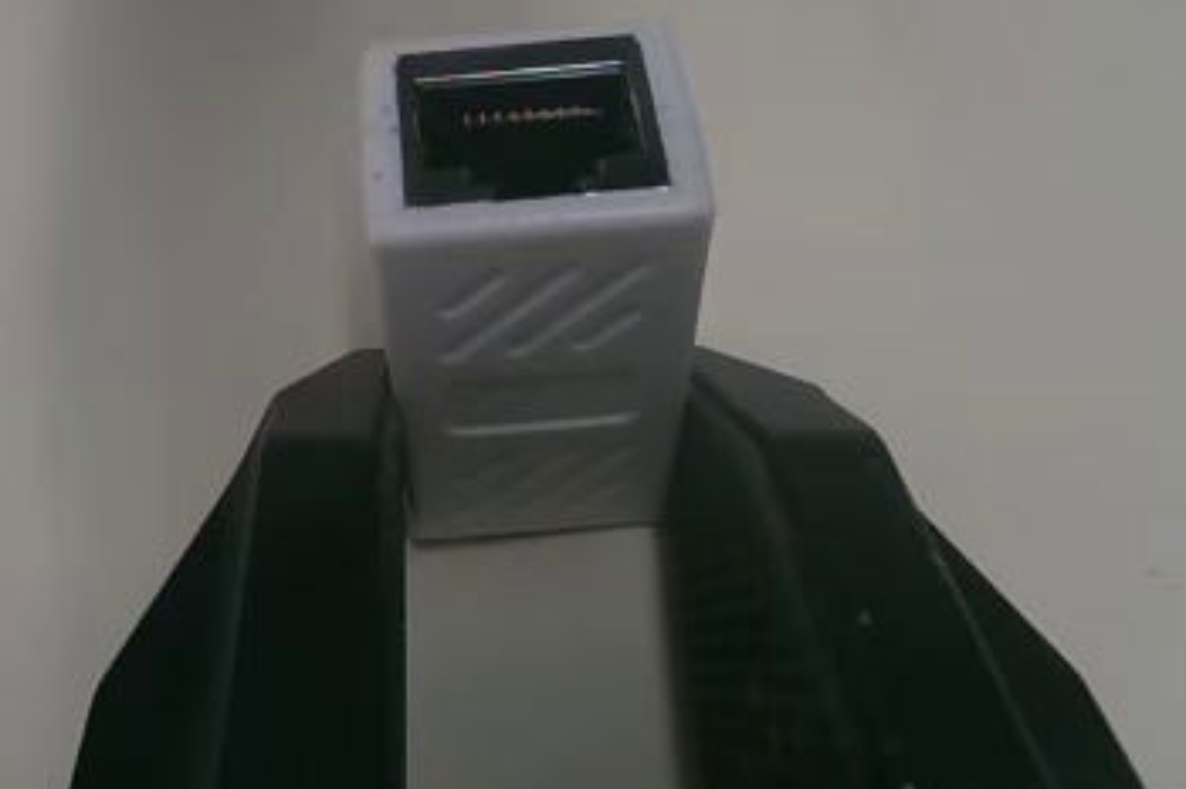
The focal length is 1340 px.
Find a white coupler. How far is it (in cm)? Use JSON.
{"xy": [533, 252], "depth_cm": 8.0}
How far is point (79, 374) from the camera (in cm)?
11.3
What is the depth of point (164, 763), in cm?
6.3
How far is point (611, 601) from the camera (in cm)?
9.7
